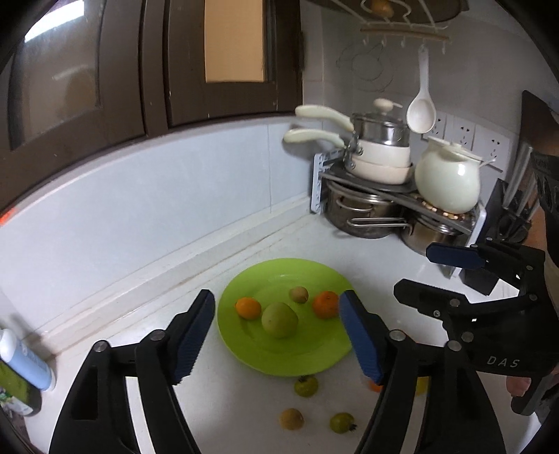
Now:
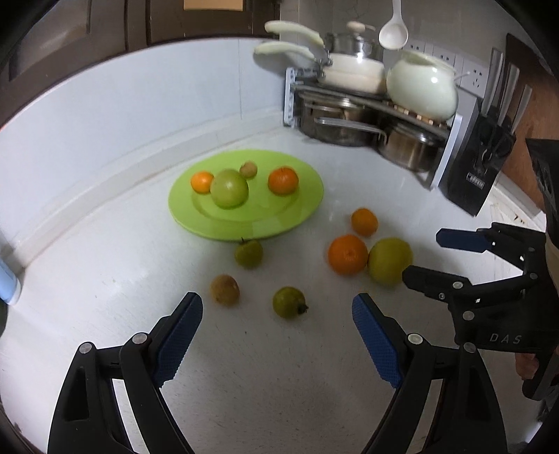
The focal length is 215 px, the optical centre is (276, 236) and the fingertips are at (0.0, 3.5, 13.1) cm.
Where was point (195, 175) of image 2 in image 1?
[241, 301]
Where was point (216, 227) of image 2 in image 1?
[272, 362]
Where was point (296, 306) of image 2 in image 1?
[348, 425]
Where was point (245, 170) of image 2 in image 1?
[292, 296]
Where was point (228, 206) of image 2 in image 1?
[280, 337]
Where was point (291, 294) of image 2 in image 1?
[345, 418]
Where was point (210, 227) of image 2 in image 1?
[267, 363]
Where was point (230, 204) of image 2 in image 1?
[282, 336]
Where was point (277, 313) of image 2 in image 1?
[334, 431]
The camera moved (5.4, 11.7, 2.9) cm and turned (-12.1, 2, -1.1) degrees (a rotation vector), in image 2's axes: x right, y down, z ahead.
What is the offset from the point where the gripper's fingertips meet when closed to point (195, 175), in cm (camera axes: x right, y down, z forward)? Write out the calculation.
In image 1: (241, 301)
Lens distortion: too large to triangulate
Estimated depth: about 28.9 cm
Right of the camera: about -11.8 cm
Down from the camera: about -8.9 cm
Offset = (right, down, depth) - fingertips = (-11.8, -8.9, 28.9) - (0.0, 3.5, 13.1) = (-11.8, -12.4, 15.8) cm
Between the fingers? no
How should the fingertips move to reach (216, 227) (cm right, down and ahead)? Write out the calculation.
In image 1: (272, 362)
Lens distortion: too large to triangulate
Estimated depth: about 24.2 cm
Right of the camera = (x - centre x) * depth / focal length = (216 - 276) * 24.2 / 215 = -6.8 cm
Down from the camera = (y - centre y) * depth / focal length = (227 - 236) * 24.2 / 215 = -1.0 cm
Offset = (right, down, depth) - fingertips = (-6.8, -1.0, 24.2) - (0.0, 3.5, 13.1) = (-6.8, -4.5, 11.1) cm
Between the fingers? no
